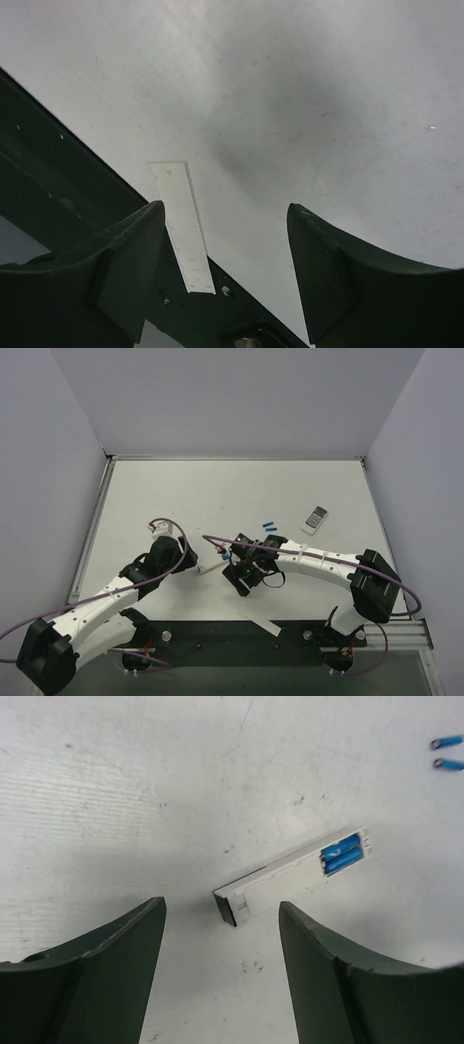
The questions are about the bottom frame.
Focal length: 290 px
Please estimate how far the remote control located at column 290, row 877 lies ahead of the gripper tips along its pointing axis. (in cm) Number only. 5.9
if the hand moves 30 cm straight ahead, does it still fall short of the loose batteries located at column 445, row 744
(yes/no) No
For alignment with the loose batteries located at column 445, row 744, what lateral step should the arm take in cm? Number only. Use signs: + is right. +23.9
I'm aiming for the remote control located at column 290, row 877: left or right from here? right
